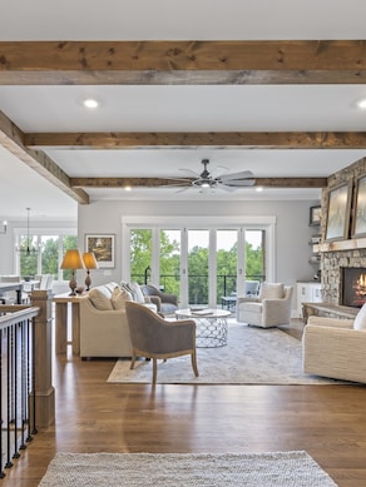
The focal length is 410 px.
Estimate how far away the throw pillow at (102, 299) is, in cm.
507.4
